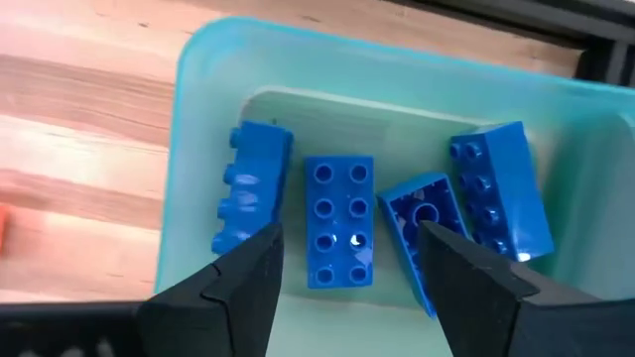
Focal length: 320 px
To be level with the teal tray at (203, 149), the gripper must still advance 6.9 cm.
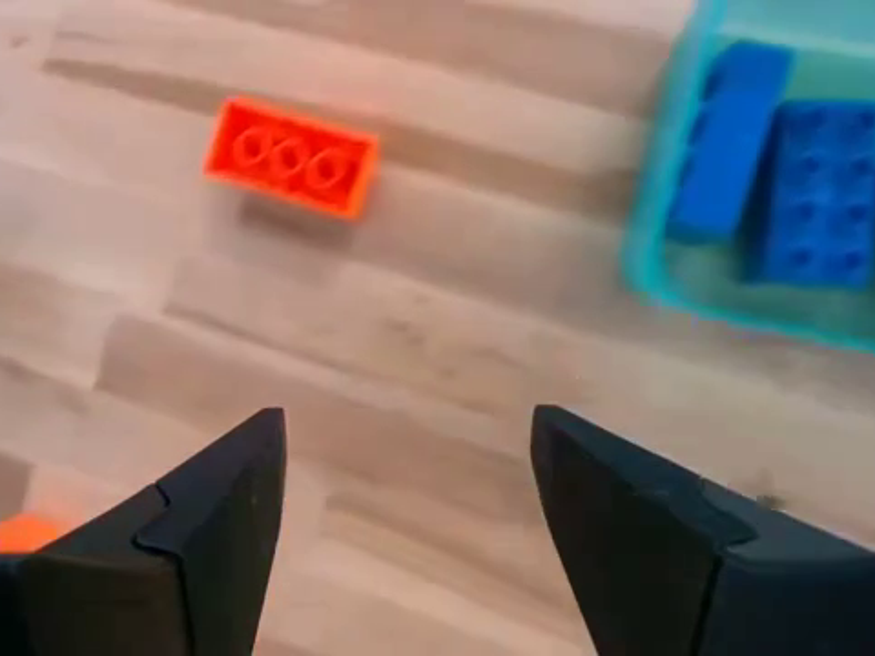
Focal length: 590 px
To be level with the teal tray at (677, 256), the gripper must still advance 13.9 cm.
